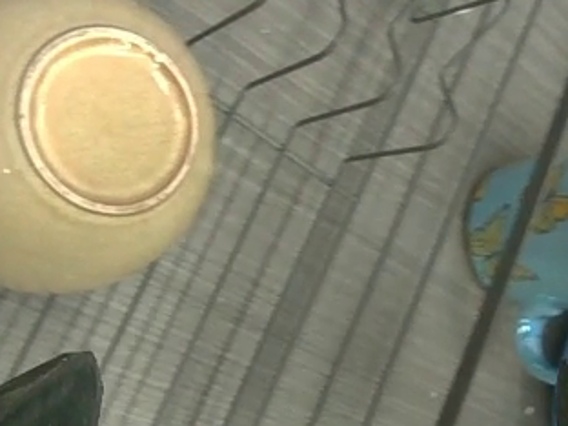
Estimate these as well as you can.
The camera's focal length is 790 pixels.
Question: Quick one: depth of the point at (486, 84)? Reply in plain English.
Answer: Estimated at 456 millimeters.

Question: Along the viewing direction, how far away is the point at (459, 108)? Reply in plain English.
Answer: I'd say 444 millimeters.

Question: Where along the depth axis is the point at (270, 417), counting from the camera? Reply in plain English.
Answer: Roughly 373 millimeters from the viewpoint.

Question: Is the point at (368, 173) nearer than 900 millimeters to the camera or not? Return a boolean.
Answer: true

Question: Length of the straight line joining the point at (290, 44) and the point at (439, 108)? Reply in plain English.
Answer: Just about 99 millimeters.

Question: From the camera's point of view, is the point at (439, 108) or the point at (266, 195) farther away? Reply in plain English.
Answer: The point at (439, 108) is further away.

